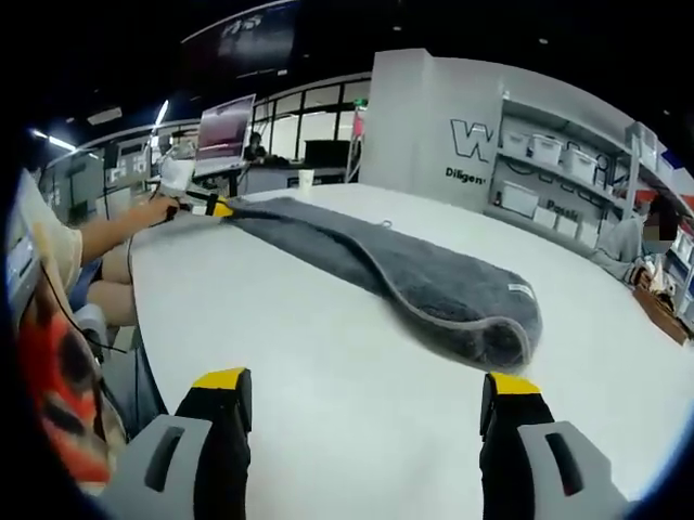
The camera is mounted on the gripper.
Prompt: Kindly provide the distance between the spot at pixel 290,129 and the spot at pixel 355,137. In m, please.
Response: 2.50 metres

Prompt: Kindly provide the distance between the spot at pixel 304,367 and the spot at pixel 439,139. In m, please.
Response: 2.89 metres

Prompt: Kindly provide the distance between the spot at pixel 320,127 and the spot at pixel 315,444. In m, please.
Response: 4.65 metres

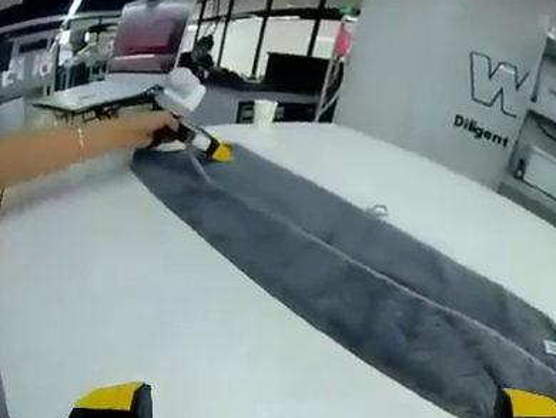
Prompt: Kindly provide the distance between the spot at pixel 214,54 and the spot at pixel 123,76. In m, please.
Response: 5.05 metres

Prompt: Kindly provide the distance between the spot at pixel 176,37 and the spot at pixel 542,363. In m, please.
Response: 0.83 metres

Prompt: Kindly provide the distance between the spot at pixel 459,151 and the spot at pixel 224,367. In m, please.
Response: 2.72 metres

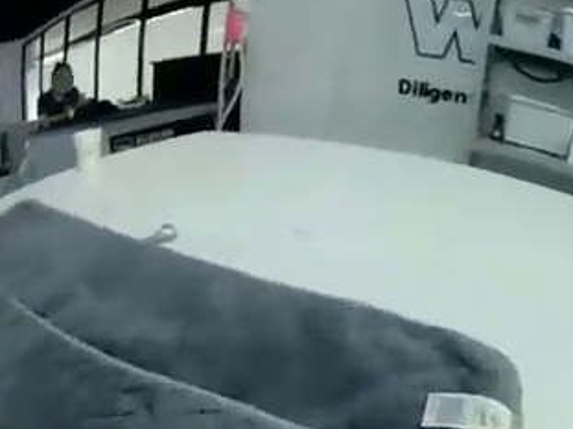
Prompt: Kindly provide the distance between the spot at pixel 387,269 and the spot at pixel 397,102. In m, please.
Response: 2.39 metres

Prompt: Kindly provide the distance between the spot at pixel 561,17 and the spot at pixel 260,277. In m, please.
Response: 2.01 metres

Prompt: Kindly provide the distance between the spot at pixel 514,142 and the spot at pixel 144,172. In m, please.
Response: 1.87 metres

